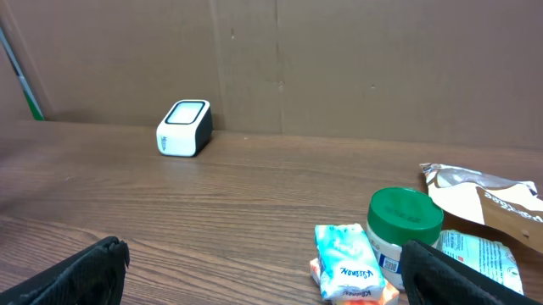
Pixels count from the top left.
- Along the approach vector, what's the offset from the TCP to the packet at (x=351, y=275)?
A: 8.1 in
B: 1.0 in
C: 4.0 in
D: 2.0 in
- C
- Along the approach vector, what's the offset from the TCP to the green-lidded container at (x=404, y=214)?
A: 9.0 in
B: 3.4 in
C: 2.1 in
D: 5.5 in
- D
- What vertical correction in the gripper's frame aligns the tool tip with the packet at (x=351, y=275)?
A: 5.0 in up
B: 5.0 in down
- B
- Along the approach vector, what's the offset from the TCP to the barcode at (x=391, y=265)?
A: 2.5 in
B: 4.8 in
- B
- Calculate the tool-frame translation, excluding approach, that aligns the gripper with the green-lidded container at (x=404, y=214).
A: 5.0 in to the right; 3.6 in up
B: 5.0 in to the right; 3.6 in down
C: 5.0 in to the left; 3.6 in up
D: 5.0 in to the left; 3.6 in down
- B
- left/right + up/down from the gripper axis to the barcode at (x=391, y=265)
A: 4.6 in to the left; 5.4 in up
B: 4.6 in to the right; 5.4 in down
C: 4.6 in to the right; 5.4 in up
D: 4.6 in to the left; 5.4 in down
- B
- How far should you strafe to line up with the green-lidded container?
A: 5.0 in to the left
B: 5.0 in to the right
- B
